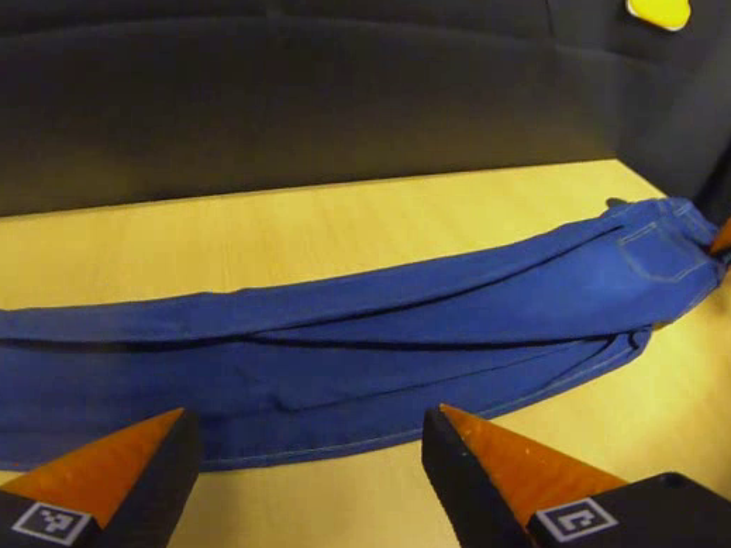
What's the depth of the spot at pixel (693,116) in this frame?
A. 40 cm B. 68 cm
B
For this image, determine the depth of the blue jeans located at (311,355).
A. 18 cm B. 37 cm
B
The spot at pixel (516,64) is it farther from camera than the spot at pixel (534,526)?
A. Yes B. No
A
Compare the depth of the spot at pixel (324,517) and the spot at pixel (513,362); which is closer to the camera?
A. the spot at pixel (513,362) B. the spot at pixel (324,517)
B
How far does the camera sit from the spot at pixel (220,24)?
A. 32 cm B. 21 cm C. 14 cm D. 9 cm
A
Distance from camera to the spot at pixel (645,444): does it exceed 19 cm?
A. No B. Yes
B
